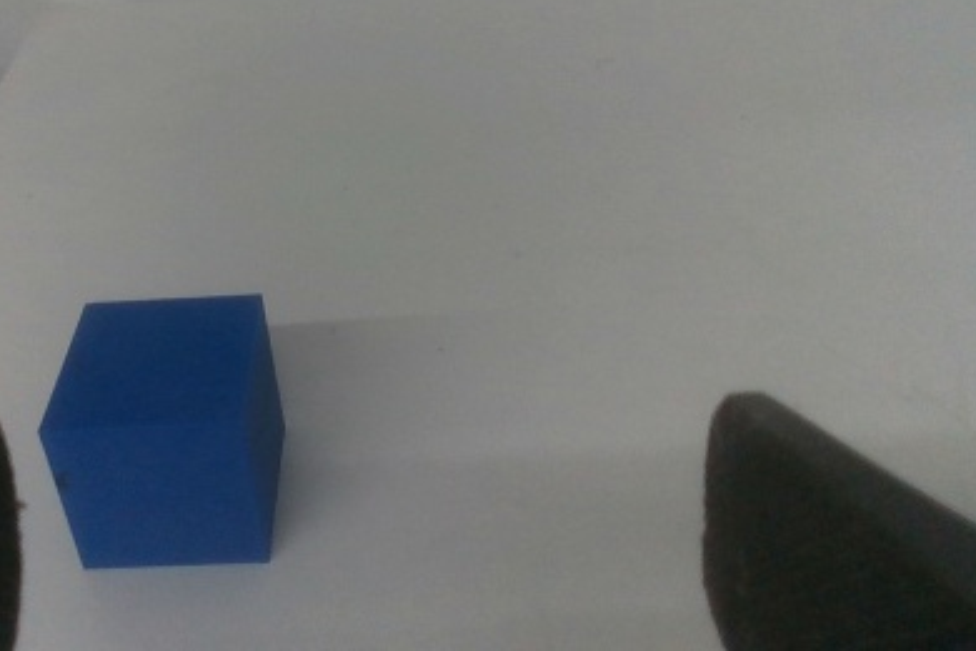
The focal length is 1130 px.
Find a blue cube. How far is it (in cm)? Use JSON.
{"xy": [166, 431], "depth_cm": 25.3}
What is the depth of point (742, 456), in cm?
10.6
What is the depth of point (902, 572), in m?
0.08
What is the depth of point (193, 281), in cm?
38.8
